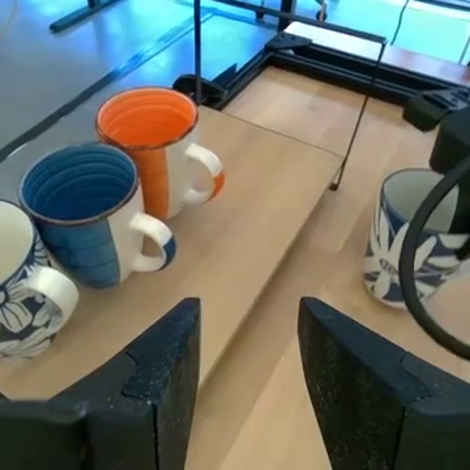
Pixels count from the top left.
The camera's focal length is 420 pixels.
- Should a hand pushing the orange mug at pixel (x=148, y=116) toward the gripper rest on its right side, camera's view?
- No.
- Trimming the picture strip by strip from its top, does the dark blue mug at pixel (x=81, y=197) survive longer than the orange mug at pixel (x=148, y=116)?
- Yes.
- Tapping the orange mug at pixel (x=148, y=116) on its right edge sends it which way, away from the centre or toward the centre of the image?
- Away from the centre.
